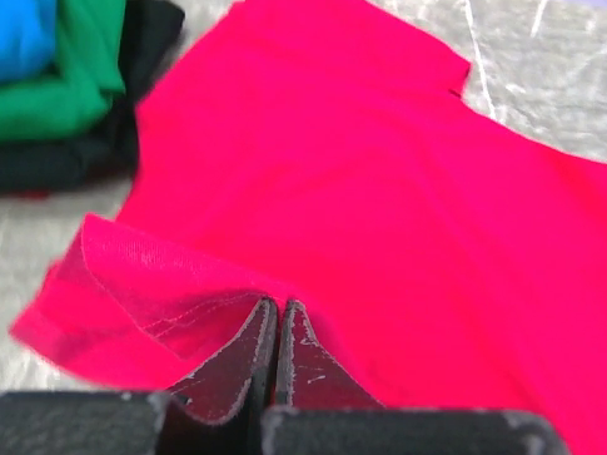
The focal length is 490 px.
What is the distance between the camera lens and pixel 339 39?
436 mm

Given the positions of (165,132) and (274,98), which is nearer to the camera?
(165,132)

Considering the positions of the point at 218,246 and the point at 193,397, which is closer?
the point at 193,397

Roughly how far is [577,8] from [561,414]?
41.4cm

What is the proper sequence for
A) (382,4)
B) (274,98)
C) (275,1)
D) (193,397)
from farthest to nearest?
(382,4), (275,1), (274,98), (193,397)

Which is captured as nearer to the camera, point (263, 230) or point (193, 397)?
point (193, 397)

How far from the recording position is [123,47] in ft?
1.241

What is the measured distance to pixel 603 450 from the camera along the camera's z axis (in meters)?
0.333

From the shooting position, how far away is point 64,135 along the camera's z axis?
1.022 feet

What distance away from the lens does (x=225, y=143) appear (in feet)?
1.255

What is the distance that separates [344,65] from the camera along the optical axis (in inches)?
16.87

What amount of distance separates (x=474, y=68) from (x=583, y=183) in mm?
144

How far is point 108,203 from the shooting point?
1.176 feet

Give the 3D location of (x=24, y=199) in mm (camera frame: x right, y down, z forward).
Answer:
(-200, -20, 350)

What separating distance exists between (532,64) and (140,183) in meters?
0.379

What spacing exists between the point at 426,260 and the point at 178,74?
0.244 m

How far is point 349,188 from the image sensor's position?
38.6 cm

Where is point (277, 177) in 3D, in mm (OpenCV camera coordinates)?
(-20, -38, 379)

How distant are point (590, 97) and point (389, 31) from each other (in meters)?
0.206

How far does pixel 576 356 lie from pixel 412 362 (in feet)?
0.415

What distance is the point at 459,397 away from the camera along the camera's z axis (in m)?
0.337

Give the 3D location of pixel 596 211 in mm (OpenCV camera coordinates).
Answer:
(242, -13, 402)

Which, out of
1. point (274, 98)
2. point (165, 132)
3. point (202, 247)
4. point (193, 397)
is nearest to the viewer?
point (193, 397)
